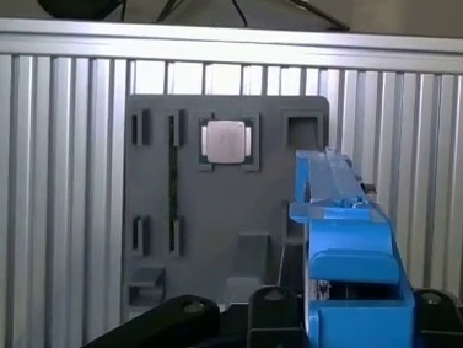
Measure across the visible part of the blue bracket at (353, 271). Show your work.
Real span: about 2.2 cm
Edges: (308, 278), (402, 265)
Apparent span = sqrt((402 - 308)^2 + (278 - 265)^2) = 95 px
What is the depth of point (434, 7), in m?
1.33
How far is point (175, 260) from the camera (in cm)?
49.2
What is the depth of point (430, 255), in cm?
51.1
